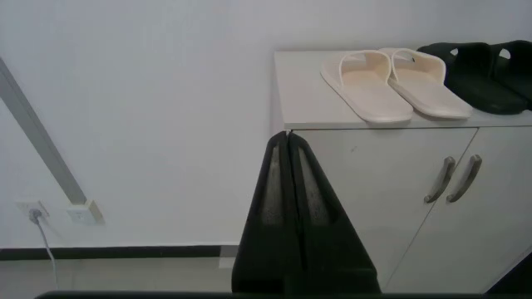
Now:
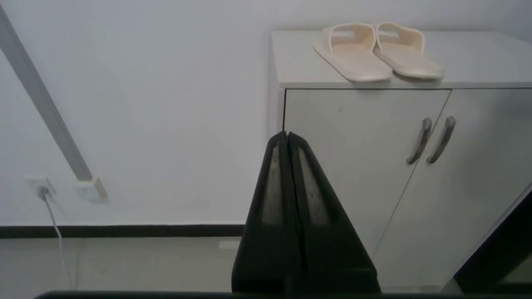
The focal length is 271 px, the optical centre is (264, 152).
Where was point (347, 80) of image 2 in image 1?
[362, 120]
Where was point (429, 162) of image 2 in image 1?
[449, 201]
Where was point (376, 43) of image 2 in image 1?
[392, 72]
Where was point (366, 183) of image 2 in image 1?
[379, 222]
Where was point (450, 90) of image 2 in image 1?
[477, 129]
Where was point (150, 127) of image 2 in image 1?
[146, 150]
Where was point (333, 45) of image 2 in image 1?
[344, 74]
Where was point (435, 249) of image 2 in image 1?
[450, 283]
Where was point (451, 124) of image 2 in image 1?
[477, 163]
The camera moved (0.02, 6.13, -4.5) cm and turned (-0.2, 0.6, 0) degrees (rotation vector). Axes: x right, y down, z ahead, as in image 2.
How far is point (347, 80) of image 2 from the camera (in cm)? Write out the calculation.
Same point in image 1: (362, 120)
Lens distortion: small
With the camera's turn undone = (362, 120) rotated by (0.2, -0.6, 0) degrees = (359, 119)
Disparity in y = 119 - 80 = 39 px
Pixels from centre = 119 - 152 = -33 px
Depth = (focal length × move down - pixels from centre × move ahead) / disparity = (271 × 6.13 - (-33) × (-4.5)) / 39 = (1661.23 - 148.5) / 39 = 1512.73 / 39 = 38.8 cm
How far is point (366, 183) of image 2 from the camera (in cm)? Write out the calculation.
Same point in image 1: (379, 222)
Lens distortion: small
With the camera's turn undone = (379, 222) rotated by (0.2, -0.6, 0) degrees = (376, 221)
Disparity in y = 221 - 183 = 38 px
Pixels from centre = 221 - 152 = 69 px
Depth = (focal length × move down - pixels from centre × move ahead) / disparity = (271 × 6.13 - 69 × (-4.5)) / 38 = (1661.23 - (-310.5)) / 38 = 1971.73 / 38 = 51.9 cm
